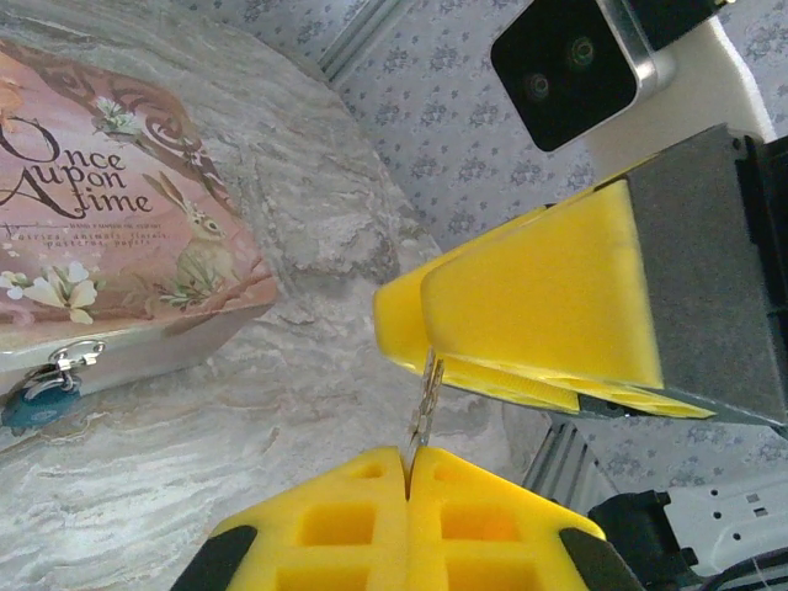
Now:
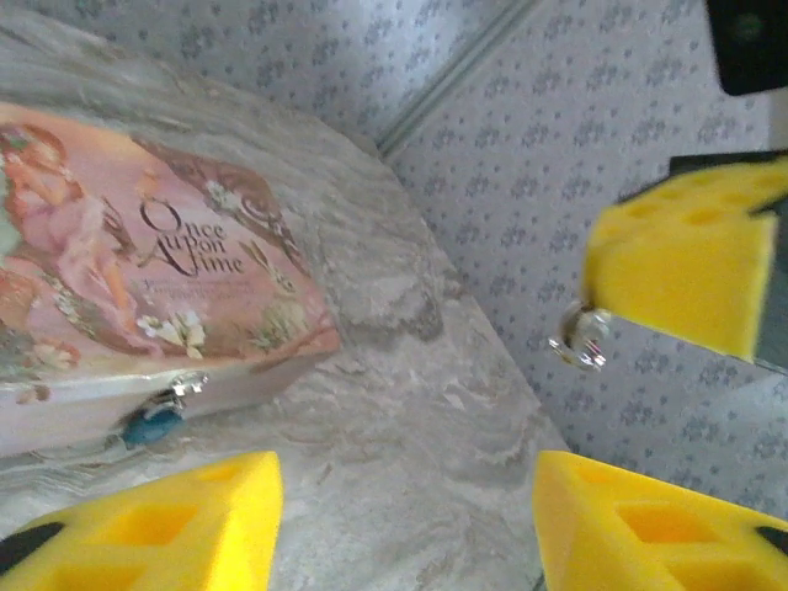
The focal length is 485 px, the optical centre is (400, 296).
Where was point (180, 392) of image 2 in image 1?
[66, 366]
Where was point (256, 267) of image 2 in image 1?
[168, 206]
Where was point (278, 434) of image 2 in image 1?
[214, 399]
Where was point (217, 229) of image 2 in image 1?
[112, 158]
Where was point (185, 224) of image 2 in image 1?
[65, 151]
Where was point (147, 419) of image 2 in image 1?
[30, 400]
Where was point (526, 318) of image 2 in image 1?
hidden
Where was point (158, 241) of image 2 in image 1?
[24, 173]
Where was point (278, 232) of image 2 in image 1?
[197, 162]
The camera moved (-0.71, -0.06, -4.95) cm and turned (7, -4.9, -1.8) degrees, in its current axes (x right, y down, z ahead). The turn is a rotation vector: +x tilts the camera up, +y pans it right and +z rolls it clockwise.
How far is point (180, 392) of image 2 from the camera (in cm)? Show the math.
Match in image 1: (66, 366)
Lens distortion: small
Corrected for the turn = (66, 366) rotated by (-7, 4.9, 1.8) degrees = (114, 413)
Shift in x = 114 - 180 = -66 px
Pixels from centre = 114 - 400 = -286 px
Depth = (focal length × move right - pixels from centre × move ahead) / shift = (485 × (-0.71) - (-286) × (-4.95)) / (-66) = (-344.35 - 1415.7) / (-66) = -1760.05 / (-66) = 26.7 cm
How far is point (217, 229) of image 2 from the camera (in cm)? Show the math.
Match in image 1: (112, 158)
Lens distortion: small
Corrected for the turn = (112, 158) rotated by (-7, 4.9, 1.8) degrees = (175, 217)
Shift in x = 175 - 217 = -42 px
Pixels from centre = 175 - 400 = -225 px
Depth = (focal length × move right - pixels from centre × move ahead) / shift = (485 × (-0.71) - (-225) × (-4.95)) / (-42) = (-344.35 - 1113.75) / (-42) = -1458.1 / (-42) = 34.7 cm
